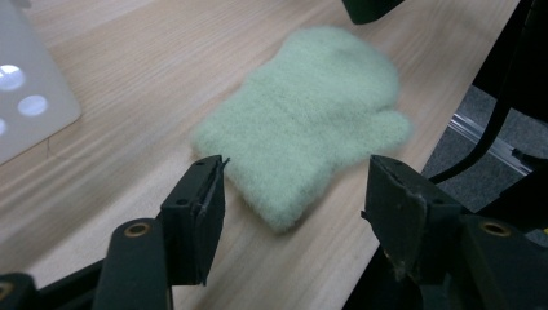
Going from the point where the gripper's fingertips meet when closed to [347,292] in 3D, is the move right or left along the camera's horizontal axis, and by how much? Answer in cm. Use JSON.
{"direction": "right", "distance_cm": 2.1}

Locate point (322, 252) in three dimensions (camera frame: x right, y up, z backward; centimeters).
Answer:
(2.1, -4.2, -12.2)

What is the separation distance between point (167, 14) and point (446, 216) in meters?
0.183

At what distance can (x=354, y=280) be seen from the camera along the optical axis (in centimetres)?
11.8

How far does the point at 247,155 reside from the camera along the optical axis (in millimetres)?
116

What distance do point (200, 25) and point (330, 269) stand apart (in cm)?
15.8

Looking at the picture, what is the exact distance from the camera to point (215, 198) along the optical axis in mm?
82

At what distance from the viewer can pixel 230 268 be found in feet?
0.367

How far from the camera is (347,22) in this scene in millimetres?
203

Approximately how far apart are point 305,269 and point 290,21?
15.9cm

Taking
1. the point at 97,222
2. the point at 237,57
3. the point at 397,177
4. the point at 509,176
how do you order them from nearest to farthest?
the point at 397,177 < the point at 97,222 < the point at 237,57 < the point at 509,176

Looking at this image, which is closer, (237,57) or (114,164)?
(114,164)

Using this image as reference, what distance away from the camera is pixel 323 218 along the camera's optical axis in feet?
0.423

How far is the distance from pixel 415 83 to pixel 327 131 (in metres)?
0.096

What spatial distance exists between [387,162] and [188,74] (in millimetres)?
115

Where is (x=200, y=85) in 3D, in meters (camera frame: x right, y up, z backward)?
(-0.040, 0.038, -0.152)

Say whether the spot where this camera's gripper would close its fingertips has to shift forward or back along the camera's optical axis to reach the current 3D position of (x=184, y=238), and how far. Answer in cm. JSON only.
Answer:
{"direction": "back", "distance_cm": 4.8}

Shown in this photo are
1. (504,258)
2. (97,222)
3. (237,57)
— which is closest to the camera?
(504,258)

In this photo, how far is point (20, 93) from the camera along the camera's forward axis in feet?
0.323

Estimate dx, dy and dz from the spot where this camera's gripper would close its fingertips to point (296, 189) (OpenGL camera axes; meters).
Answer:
(0.000, -0.006, -0.001)

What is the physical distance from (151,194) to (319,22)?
159 mm

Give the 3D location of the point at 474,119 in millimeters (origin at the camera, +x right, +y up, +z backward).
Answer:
(893, 159, -1237)

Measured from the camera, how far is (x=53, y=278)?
0.327ft

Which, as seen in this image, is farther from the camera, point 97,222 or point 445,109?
point 445,109

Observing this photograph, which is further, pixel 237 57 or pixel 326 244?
pixel 237 57

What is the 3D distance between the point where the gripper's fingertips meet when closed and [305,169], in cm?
0.7

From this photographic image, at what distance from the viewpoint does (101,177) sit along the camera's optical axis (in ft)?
0.392
